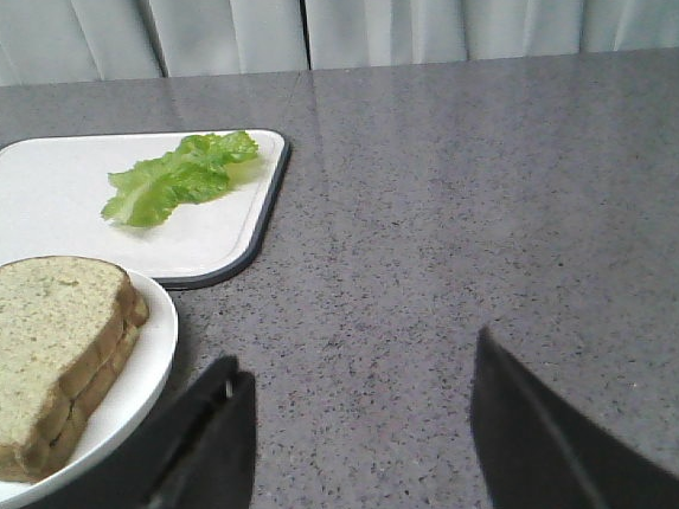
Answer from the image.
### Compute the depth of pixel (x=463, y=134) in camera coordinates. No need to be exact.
23 in

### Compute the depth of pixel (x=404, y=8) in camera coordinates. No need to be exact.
28 in

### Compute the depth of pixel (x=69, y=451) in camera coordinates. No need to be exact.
12 in

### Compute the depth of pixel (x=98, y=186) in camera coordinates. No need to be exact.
21 in

